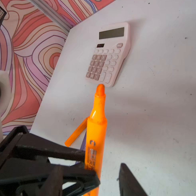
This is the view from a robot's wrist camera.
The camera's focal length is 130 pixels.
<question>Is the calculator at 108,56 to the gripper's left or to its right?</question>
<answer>Right</answer>
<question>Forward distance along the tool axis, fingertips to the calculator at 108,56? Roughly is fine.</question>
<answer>Roughly 28 cm</answer>
